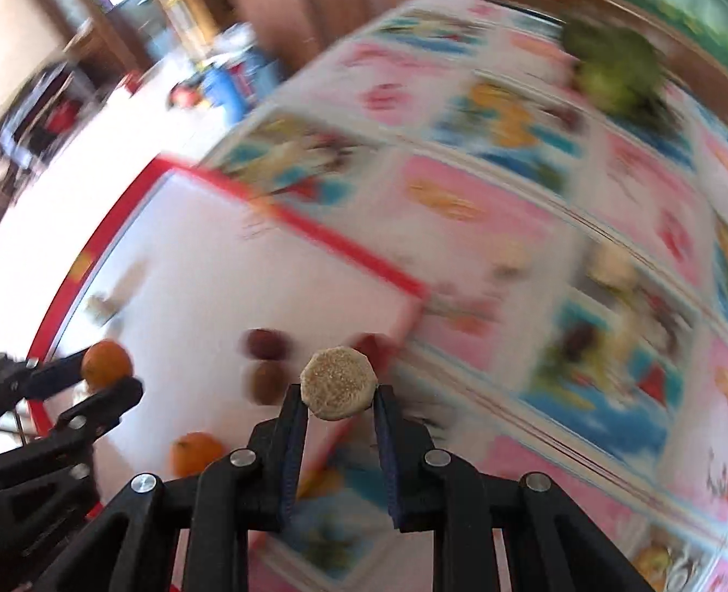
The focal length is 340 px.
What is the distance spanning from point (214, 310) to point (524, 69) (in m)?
0.39

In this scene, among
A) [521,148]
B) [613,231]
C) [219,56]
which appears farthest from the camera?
[219,56]

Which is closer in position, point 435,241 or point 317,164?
point 435,241

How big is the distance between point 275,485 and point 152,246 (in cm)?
24.4

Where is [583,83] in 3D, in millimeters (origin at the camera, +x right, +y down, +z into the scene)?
(232, -220, 239)

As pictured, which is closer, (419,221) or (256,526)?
(256,526)

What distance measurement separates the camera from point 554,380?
0.17 metres

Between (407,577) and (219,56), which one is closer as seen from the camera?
(407,577)

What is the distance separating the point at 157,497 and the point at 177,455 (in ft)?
0.37

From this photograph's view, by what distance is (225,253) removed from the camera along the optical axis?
0.23 meters

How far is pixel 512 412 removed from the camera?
170mm

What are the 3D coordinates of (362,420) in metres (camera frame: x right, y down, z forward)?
(0.000, 0.070, 0.181)

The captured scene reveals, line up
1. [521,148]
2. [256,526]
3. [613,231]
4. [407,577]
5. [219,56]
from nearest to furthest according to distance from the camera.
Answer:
1. [256,526]
2. [407,577]
3. [613,231]
4. [521,148]
5. [219,56]

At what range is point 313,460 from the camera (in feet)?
0.54

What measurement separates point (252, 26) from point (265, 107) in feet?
4.76

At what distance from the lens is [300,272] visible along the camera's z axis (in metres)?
0.21

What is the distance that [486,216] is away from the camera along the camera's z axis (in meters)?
0.22

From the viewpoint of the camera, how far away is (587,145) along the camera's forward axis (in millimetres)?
232

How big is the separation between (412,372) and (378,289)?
2.14 inches

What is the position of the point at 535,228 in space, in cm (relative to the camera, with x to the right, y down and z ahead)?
(12.0, -4.7, 20.9)

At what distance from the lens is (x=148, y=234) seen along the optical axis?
0.793 feet

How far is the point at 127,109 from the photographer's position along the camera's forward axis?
1948 millimetres

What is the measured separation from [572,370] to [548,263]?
71mm
